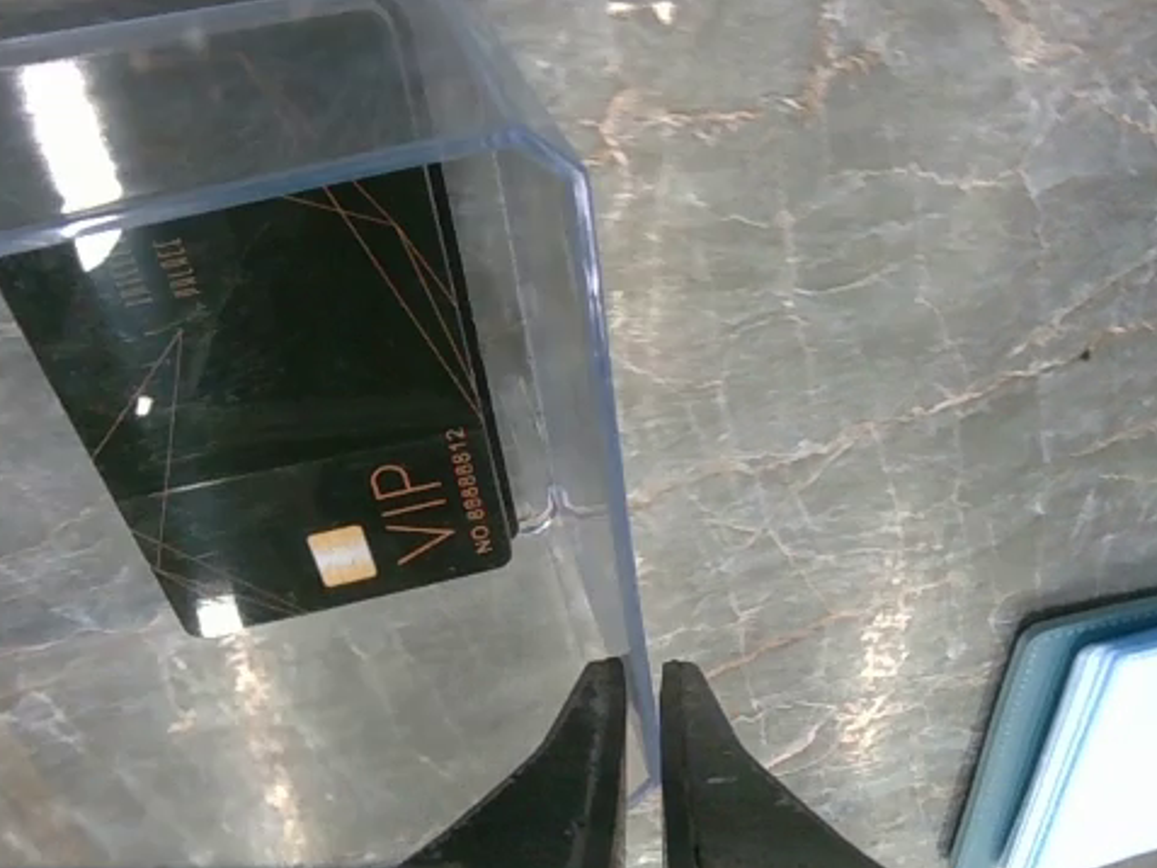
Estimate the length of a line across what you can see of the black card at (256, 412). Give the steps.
Actual size ≈ 5.5 cm
Edge pixels: (87, 450), (480, 363)
Size in the image = sqrt((480 - 87)^2 + (450 - 363)^2) = 403 px
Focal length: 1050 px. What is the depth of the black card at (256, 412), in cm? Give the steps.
Distance = focal length * actual size / size in the image = 1050 * 5.5 / 403 = 14.3 cm
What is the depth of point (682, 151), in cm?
15.3
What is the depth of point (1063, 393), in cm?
20.3
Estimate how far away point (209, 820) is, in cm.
21.8
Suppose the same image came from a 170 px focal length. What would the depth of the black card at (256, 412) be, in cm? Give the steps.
Distance = focal length * actual size / size in the image = 170 * 5.5 / 403 = 2.3 cm
